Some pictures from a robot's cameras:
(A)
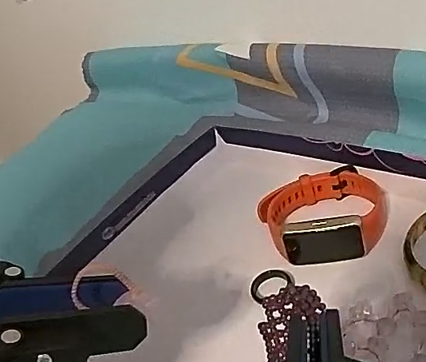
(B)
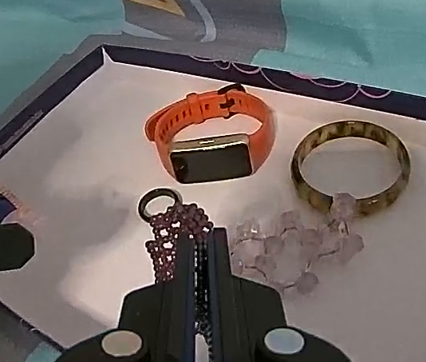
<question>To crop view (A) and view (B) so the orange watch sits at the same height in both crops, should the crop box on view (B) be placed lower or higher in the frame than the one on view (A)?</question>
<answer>higher</answer>
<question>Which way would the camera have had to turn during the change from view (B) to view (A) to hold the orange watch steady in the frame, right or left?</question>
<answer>right</answer>
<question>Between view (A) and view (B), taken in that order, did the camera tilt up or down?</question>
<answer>down</answer>
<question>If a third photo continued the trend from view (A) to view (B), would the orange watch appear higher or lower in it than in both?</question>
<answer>higher</answer>
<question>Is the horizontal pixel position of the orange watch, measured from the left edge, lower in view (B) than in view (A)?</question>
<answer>yes</answer>
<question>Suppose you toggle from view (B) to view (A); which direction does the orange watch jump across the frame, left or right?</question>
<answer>right</answer>
